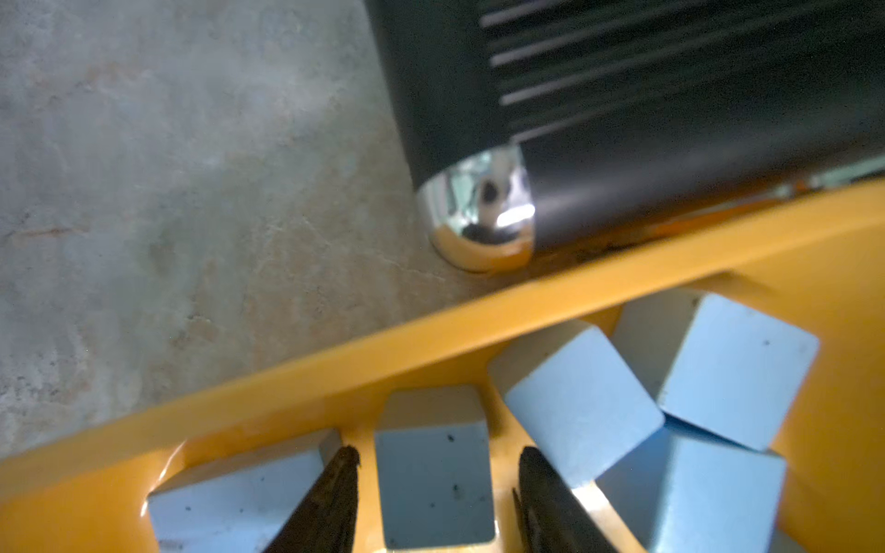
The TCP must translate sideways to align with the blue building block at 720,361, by 70 millimeters right.
